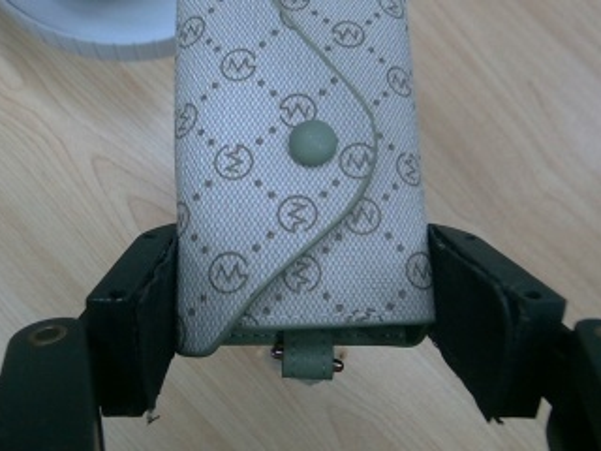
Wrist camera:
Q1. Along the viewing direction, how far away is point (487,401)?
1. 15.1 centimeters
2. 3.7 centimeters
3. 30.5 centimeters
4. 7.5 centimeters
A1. 4

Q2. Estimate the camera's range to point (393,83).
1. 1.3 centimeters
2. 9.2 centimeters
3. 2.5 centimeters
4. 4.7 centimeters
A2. 2

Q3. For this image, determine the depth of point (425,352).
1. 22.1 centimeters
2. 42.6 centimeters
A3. 1

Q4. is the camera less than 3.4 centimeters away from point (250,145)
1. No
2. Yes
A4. 1

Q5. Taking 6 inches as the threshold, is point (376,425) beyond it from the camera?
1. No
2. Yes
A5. 2

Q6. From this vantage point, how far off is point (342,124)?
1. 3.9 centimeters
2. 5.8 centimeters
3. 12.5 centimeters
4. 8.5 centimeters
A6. 4

